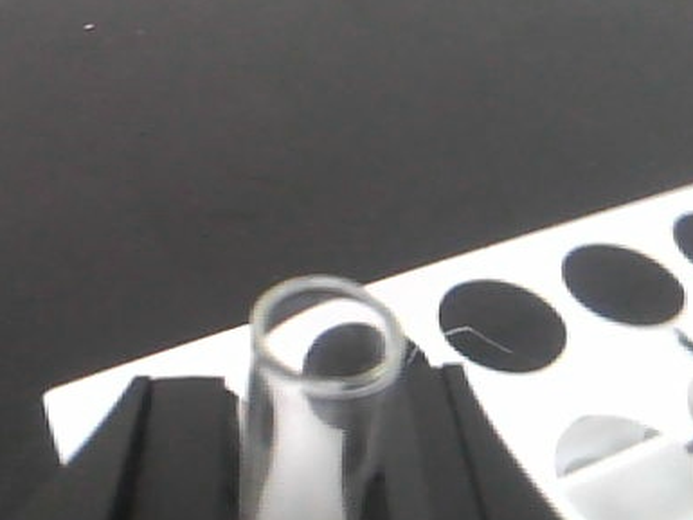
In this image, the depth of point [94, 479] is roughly nine centimetres.
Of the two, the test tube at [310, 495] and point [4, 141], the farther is point [4, 141].
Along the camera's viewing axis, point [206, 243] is thirty-one centimetres out.
